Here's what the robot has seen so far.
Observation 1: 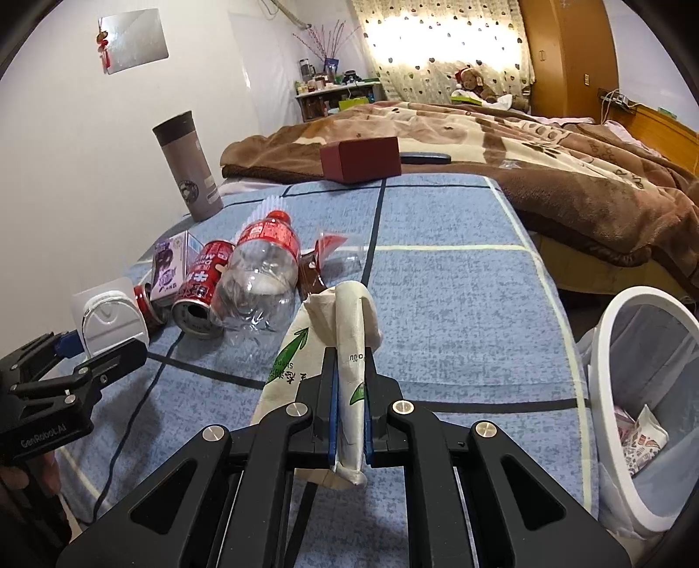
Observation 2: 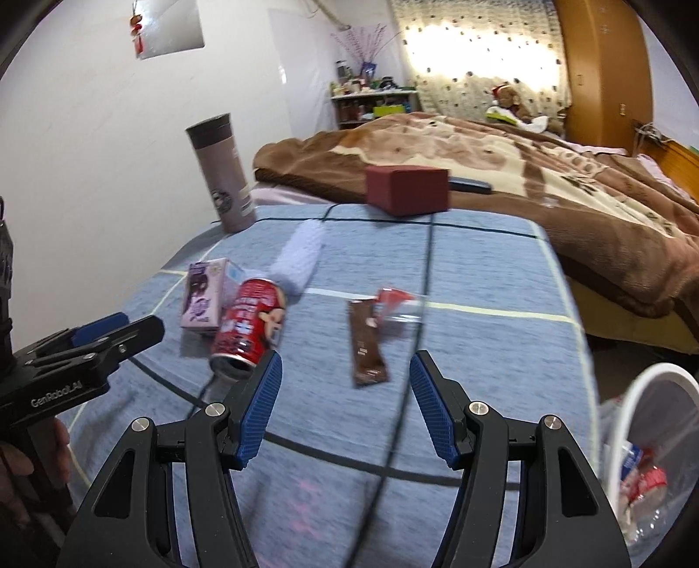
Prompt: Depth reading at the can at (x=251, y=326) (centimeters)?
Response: 19.3cm.

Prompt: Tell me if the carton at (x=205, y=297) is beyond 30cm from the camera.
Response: No.

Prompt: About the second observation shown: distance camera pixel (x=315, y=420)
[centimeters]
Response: 17.7cm.

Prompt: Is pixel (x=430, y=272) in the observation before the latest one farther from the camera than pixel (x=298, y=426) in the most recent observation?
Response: Yes.

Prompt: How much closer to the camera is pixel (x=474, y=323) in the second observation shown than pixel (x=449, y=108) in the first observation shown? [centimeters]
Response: 92.4cm.

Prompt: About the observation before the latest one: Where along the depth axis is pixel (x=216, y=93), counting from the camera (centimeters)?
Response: 114.3cm.

